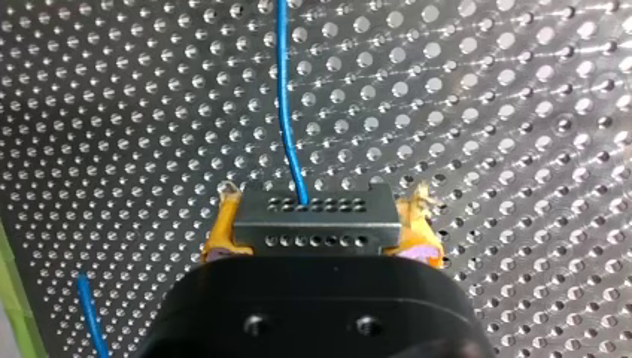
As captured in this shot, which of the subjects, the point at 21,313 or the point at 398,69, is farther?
the point at 21,313

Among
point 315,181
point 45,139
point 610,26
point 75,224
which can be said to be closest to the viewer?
point 610,26

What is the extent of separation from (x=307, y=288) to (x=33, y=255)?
0.456 metres

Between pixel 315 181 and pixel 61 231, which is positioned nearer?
pixel 315 181

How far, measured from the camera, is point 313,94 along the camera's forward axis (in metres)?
0.296

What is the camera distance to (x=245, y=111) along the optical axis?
12.38 inches

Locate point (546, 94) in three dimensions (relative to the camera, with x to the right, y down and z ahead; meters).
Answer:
(0.131, -0.051, 0.254)

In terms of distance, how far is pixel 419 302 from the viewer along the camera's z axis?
0.077 metres

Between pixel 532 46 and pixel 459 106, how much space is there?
0.161 feet

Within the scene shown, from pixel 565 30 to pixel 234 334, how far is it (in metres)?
0.248

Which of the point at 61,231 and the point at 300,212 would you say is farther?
the point at 61,231

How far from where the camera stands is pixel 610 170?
258 millimetres

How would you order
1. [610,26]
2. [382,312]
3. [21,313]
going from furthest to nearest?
1. [21,313]
2. [610,26]
3. [382,312]

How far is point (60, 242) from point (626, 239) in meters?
0.453

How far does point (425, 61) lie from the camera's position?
267 millimetres

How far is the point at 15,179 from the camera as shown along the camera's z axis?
40.9 cm

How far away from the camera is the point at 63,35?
339mm

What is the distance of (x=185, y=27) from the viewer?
0.306 meters

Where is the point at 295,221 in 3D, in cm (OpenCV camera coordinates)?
(-0.5, 0.9, 11.4)

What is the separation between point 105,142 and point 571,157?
0.338 meters

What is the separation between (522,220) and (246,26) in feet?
0.710

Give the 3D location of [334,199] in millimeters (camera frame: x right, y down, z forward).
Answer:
(6, 4, 123)

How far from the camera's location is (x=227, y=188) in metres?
0.336
